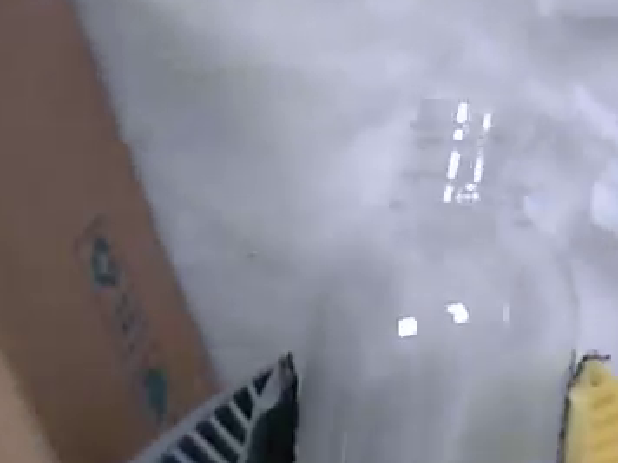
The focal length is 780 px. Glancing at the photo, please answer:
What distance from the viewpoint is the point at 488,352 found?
0.466ft

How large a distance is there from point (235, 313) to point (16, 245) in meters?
0.051

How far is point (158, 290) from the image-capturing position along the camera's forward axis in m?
0.137

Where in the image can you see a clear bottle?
(459, 247)

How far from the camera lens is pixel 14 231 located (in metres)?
0.104

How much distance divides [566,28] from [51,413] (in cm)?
9.5

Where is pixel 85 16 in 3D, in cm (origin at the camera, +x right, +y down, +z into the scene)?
(-3.5, -3.4, 12.9)

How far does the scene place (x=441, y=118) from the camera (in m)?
0.130

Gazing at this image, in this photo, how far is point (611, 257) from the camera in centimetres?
13.7

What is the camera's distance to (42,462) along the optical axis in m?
0.101

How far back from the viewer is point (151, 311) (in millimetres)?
133

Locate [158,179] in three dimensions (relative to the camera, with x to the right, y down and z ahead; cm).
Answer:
(-2.6, -0.9, 13.8)

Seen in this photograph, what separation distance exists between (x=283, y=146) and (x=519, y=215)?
1.67 inches

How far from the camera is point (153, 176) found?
13.8 cm

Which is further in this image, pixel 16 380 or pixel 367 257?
pixel 367 257

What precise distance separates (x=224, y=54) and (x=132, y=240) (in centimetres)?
3.4

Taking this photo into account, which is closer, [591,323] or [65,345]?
[65,345]
